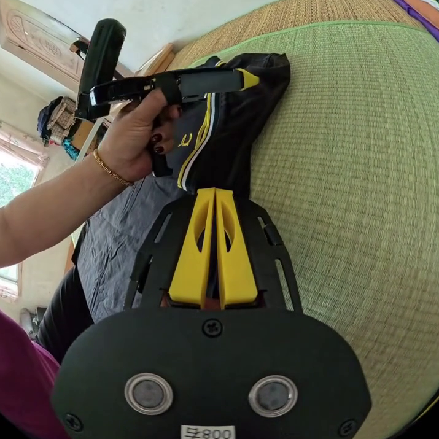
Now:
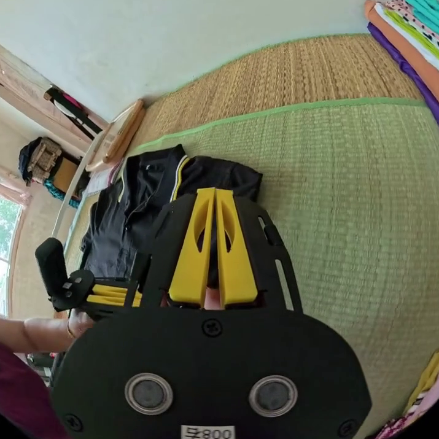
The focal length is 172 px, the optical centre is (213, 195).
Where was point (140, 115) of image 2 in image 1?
[169, 58]
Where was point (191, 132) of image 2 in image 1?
[226, 50]
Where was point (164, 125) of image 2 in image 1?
[197, 55]
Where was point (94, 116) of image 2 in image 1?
[120, 67]
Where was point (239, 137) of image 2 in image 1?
[273, 43]
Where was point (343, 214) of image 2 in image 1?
[373, 74]
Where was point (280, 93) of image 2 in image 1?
[309, 18]
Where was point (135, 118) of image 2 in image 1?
[165, 59]
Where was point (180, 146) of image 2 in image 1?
[216, 56]
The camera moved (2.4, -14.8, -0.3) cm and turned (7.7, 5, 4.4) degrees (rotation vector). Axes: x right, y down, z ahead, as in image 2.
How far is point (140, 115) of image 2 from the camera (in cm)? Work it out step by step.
Match in image 1: (169, 58)
Lens distortion: too large to triangulate
Depth by eye ≈ 61.3 cm
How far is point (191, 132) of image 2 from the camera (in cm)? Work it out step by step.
Match in image 1: (226, 50)
Lens distortion: too large to triangulate
Depth by eye ≈ 35.8 cm
